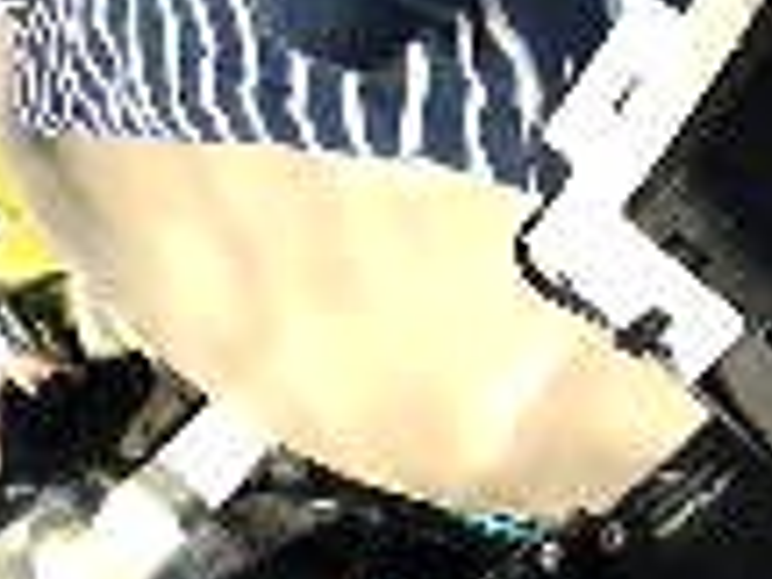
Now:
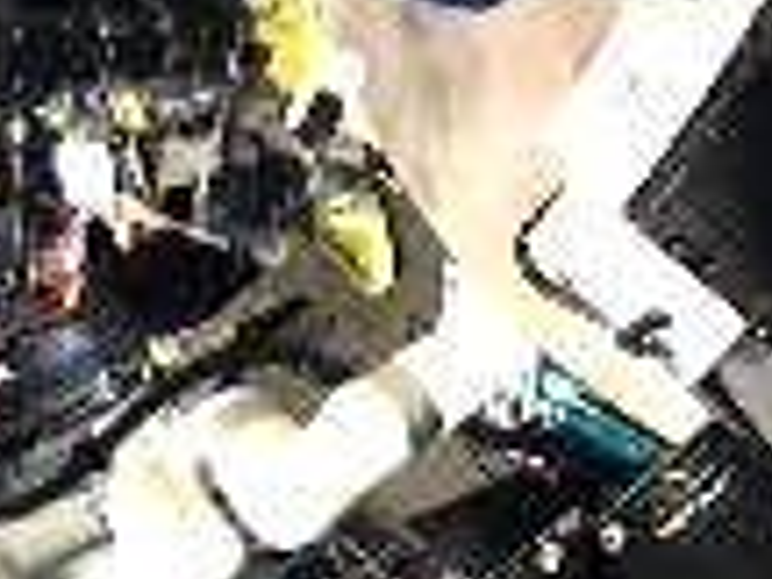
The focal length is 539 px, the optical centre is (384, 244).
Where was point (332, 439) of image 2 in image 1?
[110, 531]
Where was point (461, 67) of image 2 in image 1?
[87, 214]
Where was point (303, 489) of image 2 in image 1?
[94, 575]
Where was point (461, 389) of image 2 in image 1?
[216, 461]
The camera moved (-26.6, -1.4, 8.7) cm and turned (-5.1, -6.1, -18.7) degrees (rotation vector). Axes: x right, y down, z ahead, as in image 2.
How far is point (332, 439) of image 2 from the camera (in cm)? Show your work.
Match in image 1: (110, 531)
Lens distortion: too large to triangulate
Depth by eye ~ 46.2 cm
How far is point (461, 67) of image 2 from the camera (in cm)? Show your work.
Match in image 1: (87, 214)
Lens distortion: too large to triangulate
Depth by eye ~ 41.8 cm
